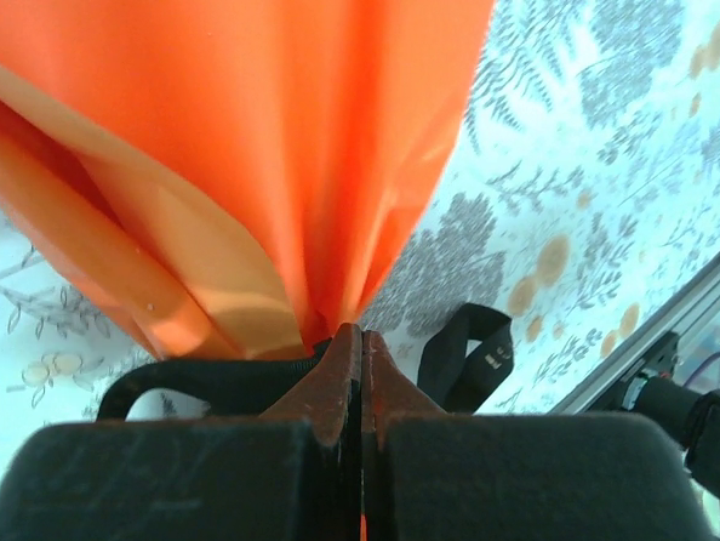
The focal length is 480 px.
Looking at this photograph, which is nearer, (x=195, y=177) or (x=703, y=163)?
(x=195, y=177)

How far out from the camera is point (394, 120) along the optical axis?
17.7 centimetres

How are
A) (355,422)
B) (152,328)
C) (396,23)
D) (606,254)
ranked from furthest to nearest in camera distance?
(606,254) → (396,23) → (152,328) → (355,422)

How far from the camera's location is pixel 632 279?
1.497ft

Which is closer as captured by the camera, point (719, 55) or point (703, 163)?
point (719, 55)

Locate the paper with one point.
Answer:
[278, 131]

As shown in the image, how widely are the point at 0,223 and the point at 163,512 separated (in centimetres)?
16.4

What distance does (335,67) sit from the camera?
17.3 cm

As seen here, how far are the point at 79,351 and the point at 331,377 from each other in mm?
125

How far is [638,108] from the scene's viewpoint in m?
0.379

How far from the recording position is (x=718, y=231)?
1.871ft

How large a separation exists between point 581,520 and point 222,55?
150mm

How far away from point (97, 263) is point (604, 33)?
1.138 feet

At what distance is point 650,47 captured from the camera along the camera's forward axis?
36.7 centimetres

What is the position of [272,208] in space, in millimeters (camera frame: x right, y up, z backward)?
(-29, 21, -158)

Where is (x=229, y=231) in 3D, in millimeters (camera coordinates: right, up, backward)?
(-43, 13, -155)

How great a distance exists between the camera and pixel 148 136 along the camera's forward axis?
0.470ft

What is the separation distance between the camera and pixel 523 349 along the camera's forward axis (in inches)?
14.43
